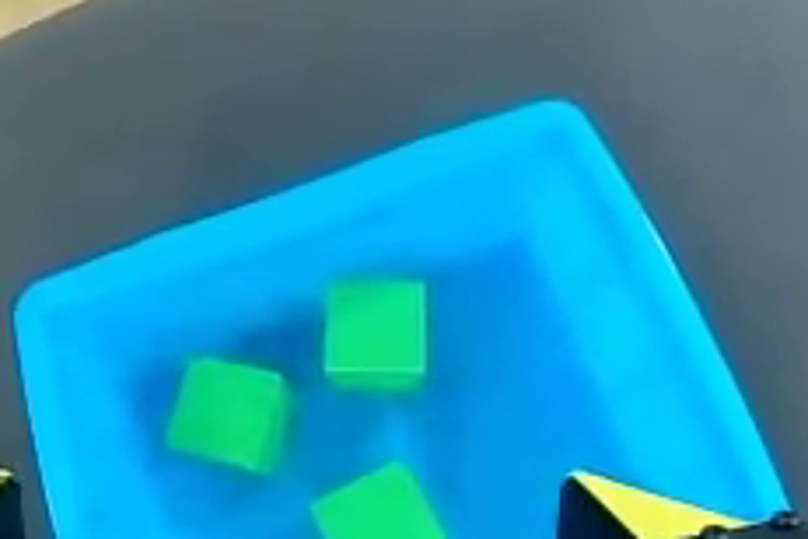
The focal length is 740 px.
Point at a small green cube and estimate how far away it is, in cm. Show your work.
Pixel: (236, 407)
Opposite edges: (177, 400), (286, 427)
Size in the image = √((286 − 177)² + (427 − 400)²) = 112 px
Actual size ≈ 3.4 cm
Distance from the camera = focal length × actual size ÷ size in the image = 740 × 3.4 ÷ 112 = 22.5 cm
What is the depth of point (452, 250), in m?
0.243
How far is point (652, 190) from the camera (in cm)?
26.6
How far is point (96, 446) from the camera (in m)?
0.197
